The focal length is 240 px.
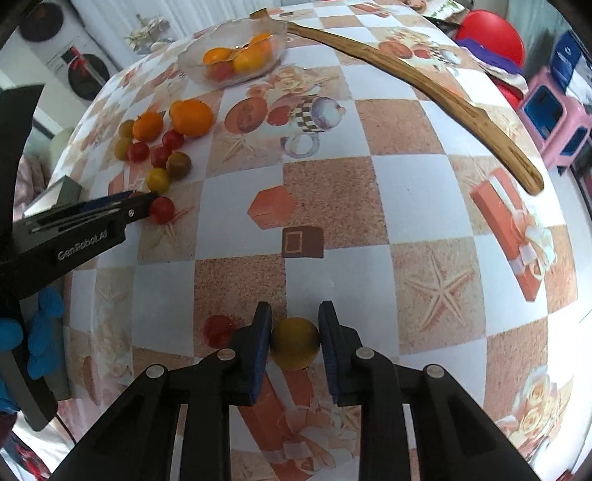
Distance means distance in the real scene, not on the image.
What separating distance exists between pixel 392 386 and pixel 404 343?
7.0cm

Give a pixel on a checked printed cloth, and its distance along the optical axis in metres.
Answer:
(408, 194), 0.142 metres

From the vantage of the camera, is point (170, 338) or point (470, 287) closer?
point (470, 287)

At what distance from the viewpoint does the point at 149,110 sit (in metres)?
0.241

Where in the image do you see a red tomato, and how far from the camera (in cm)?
[218,330], 13.1 cm

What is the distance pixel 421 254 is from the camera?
5.06 inches

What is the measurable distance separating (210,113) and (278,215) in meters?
0.119

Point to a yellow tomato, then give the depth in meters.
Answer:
(295, 343), 0.099 meters

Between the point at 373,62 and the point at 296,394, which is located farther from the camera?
the point at 373,62

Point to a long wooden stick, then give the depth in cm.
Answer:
[429, 85], 15.6 cm

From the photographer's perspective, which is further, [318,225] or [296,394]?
[318,225]

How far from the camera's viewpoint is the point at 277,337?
102mm

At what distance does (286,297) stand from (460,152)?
0.169 metres

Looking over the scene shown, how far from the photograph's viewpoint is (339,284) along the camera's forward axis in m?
0.132

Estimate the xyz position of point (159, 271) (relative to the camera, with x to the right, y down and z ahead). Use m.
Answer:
(-0.103, 0.022, 0.156)

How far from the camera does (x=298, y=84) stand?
0.195 metres

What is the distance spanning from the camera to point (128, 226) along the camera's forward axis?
6.99 inches

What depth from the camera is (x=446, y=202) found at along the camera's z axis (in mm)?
135

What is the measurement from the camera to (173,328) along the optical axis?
140 mm

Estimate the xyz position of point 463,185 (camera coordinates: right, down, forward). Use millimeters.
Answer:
(119, -40, 136)

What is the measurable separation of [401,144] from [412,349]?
0.459 feet
